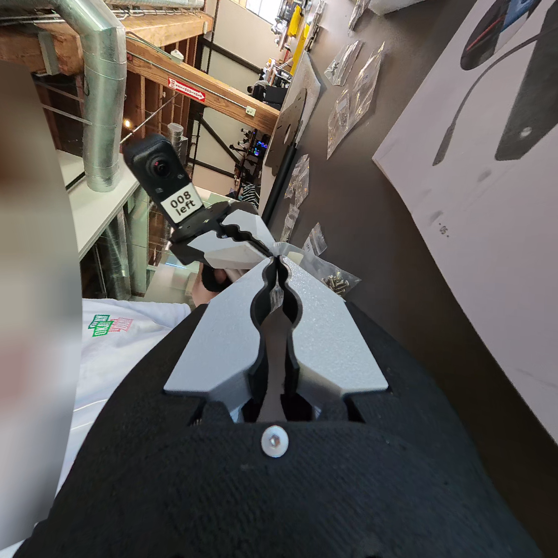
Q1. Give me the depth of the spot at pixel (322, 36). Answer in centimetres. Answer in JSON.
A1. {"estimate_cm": 42.1}

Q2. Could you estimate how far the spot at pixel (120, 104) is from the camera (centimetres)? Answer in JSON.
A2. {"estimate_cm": 256.6}

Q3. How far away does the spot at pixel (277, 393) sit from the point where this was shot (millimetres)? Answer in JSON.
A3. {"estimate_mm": 219}

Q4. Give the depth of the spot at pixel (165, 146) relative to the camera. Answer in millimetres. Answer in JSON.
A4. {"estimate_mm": 216}

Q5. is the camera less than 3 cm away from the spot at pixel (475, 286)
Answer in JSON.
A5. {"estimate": false}

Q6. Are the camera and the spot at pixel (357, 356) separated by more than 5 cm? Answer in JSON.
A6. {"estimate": true}

